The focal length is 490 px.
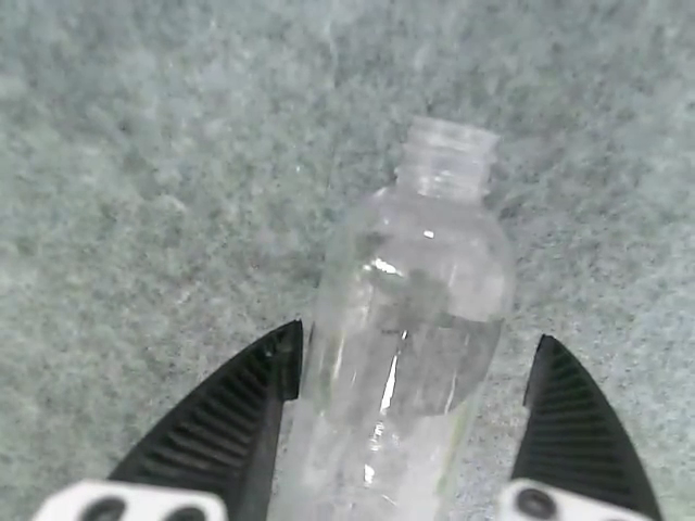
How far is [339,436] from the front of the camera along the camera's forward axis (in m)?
0.134

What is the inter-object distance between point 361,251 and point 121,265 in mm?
61

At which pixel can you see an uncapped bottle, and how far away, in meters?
[418,294], 0.123 meters

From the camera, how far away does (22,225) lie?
120 mm

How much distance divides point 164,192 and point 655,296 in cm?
14.0

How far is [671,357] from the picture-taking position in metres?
0.152

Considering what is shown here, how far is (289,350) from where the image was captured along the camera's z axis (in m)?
0.115

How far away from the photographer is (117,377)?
0.134m

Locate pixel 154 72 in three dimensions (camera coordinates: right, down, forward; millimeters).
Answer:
(-46, -43, 112)

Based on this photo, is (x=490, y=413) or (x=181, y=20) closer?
(x=181, y=20)

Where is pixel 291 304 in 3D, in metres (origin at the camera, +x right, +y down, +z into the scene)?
(-0.018, 0.012, 0.132)

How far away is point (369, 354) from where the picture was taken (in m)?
0.127

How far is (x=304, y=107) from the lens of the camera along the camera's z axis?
0.118 meters

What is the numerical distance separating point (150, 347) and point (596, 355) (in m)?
0.129

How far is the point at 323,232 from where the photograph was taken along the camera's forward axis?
0.128 metres

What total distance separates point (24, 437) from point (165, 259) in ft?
0.221
